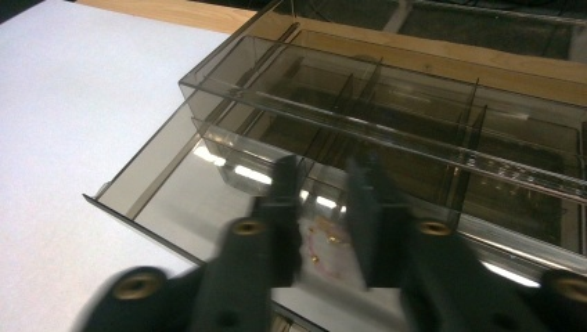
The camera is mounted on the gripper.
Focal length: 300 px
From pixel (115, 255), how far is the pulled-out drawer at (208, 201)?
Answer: Around 7.6 cm
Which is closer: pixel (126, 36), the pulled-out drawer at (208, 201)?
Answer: The pulled-out drawer at (208, 201)
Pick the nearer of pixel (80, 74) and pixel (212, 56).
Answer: Pixel (212, 56)
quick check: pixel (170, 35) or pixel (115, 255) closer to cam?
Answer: Pixel (115, 255)
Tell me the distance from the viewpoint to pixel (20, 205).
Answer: Around 25.6 cm
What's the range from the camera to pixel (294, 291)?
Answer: Around 19.4 cm
